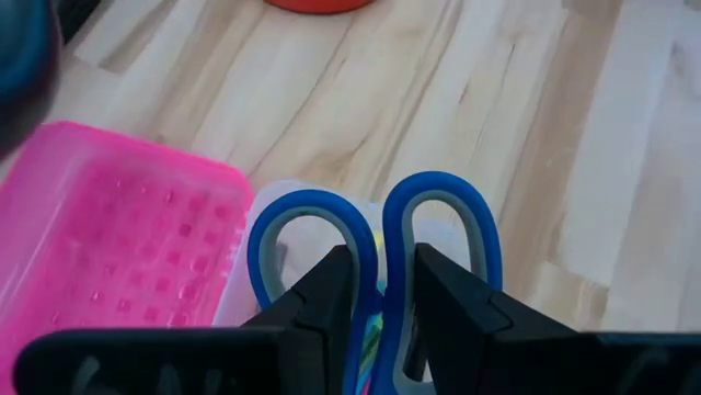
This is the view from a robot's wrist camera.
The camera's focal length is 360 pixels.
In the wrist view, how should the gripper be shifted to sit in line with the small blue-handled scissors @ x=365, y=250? 0.6 cm left and 0.6 cm up
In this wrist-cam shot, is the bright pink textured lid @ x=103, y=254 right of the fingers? No
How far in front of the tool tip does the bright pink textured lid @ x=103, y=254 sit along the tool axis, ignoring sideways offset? 9.2 cm
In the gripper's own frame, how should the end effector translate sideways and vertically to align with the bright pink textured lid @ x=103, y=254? 16.1 cm left and 4.7 cm down
